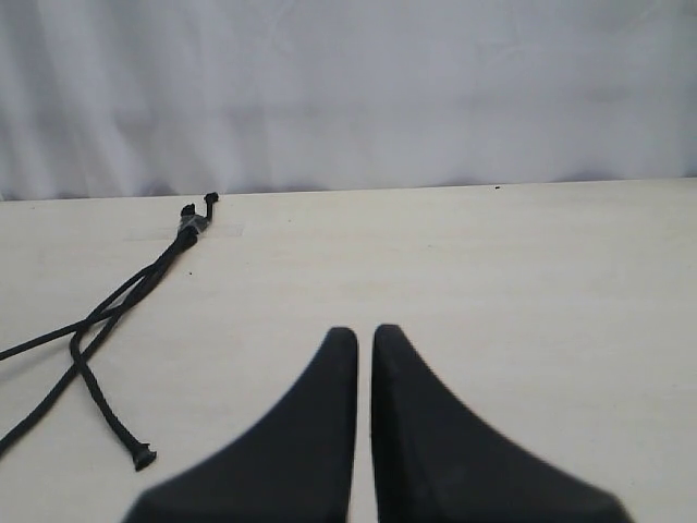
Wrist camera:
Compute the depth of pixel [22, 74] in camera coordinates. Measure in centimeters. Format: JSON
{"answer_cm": 70.7}
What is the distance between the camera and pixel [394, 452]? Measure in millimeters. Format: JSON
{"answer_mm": 75}
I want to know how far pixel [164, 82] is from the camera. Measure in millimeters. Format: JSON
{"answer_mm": 700}
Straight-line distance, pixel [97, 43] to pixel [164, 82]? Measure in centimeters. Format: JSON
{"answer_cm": 9.1}
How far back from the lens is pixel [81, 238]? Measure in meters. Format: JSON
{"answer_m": 0.669}
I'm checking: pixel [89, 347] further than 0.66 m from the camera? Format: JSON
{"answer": false}
